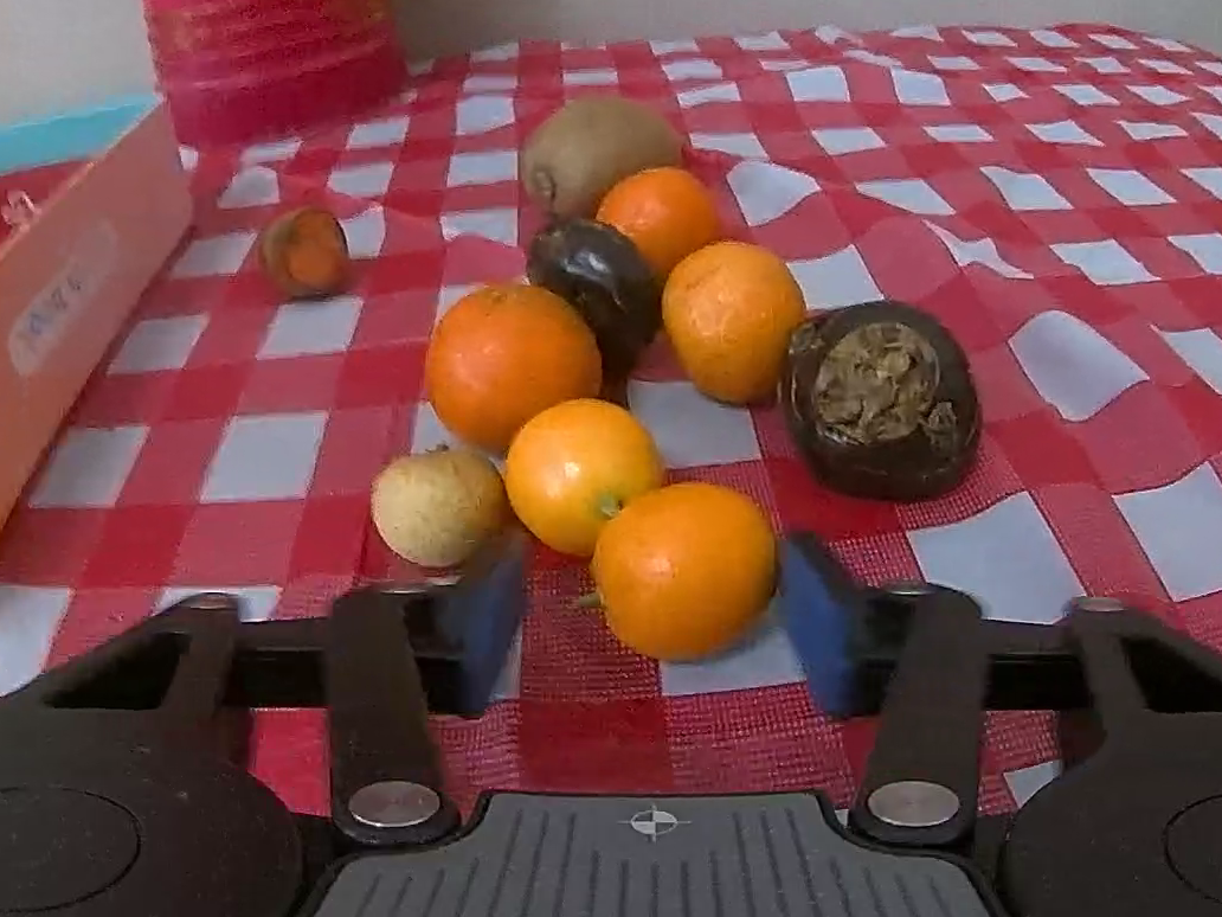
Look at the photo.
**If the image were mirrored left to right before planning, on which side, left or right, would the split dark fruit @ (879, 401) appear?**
Left.

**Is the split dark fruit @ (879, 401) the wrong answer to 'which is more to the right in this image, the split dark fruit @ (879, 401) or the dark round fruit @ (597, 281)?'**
No.

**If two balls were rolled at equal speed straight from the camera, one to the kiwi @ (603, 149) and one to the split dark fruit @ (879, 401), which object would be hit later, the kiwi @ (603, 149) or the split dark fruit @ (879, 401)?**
The kiwi.

